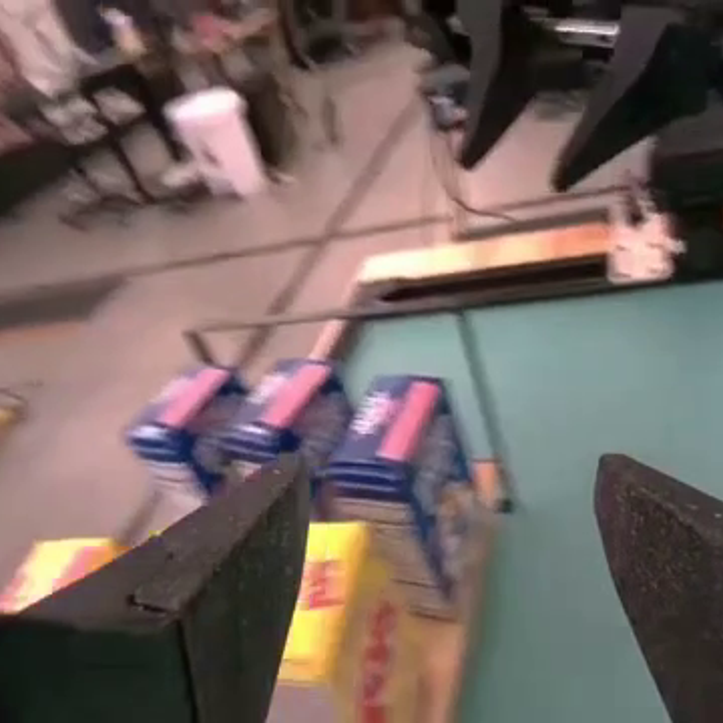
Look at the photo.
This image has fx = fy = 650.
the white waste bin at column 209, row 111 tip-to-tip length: 0.670m
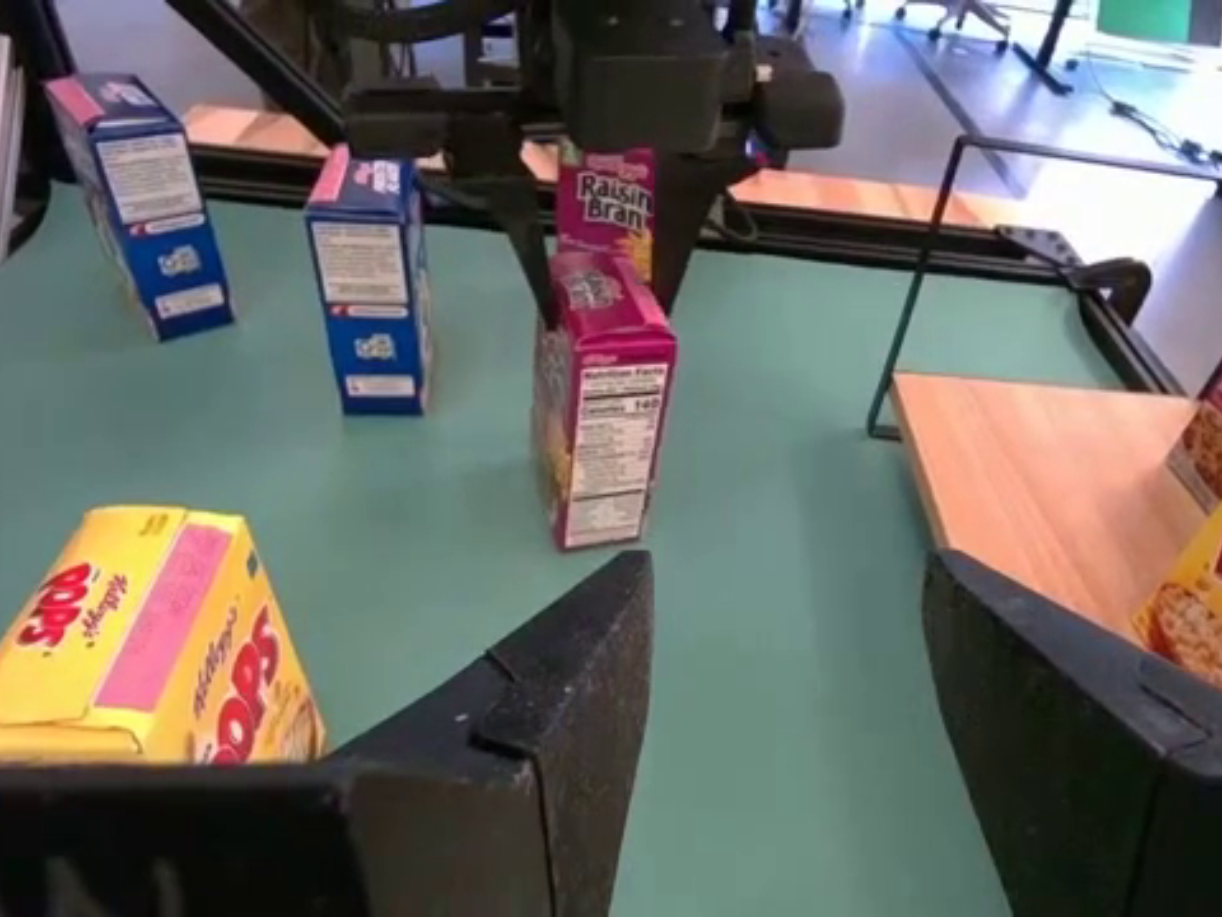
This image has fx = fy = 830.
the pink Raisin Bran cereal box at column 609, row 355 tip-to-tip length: 0.133m
